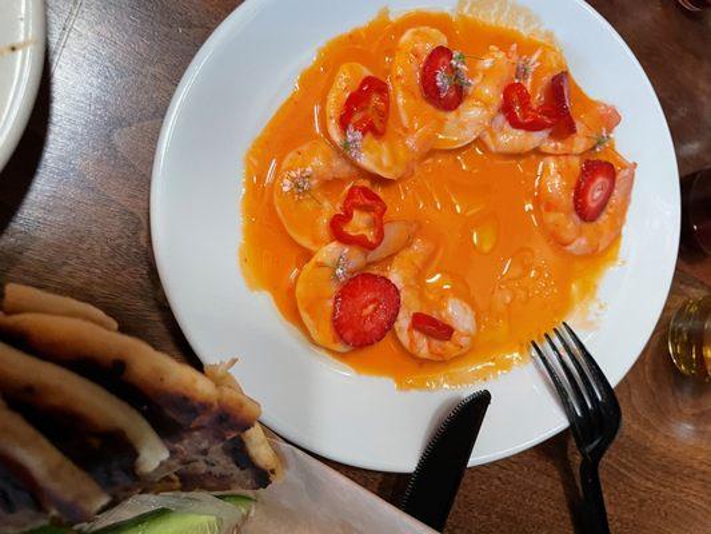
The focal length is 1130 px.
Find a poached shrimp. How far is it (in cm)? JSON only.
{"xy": [336, 275], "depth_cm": 52.8}
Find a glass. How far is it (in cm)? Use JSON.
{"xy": [692, 338], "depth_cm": 58.0}
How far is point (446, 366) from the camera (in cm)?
54.9
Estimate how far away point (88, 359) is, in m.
0.320
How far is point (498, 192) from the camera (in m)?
0.561
